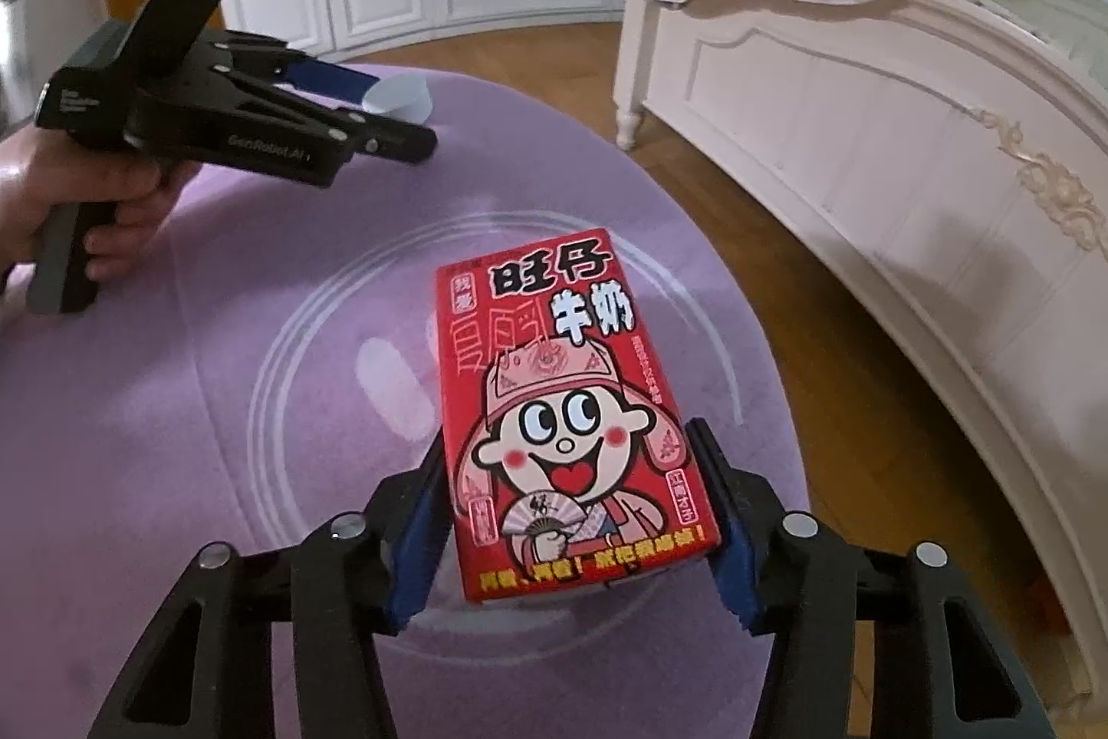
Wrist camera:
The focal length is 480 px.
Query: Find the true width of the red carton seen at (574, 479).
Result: 49 mm.
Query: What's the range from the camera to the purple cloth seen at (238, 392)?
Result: 130 mm.
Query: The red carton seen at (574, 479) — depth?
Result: 90 mm.
